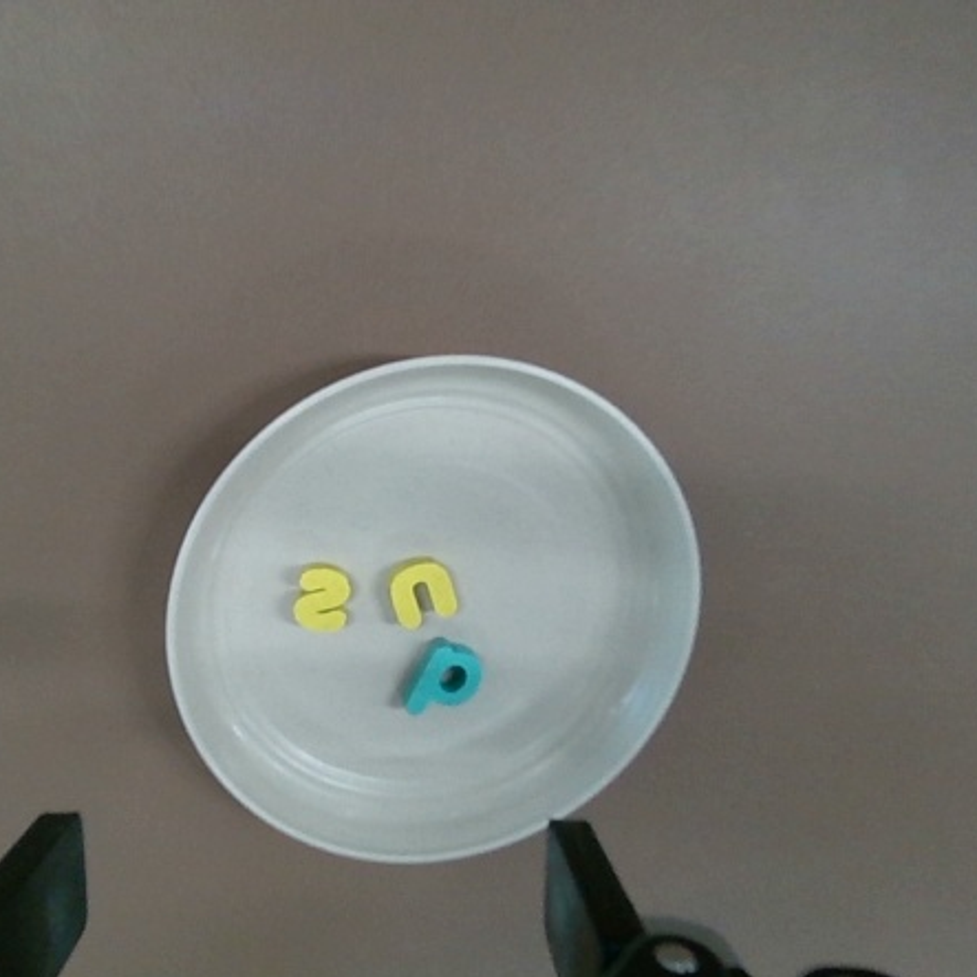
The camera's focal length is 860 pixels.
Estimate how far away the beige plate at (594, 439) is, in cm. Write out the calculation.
Physical size ≈ 19.9 cm
Opposite edges: (187, 731), (679, 486)
Size in the image = √((679 − 187)² + (731 − 486)²) = 550 px
Distance from the camera = focal length × physical size / size in the image = 860 × 19.9 / 550 = 31.1 cm
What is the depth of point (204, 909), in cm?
36.0
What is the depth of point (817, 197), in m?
0.311
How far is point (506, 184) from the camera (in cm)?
29.2
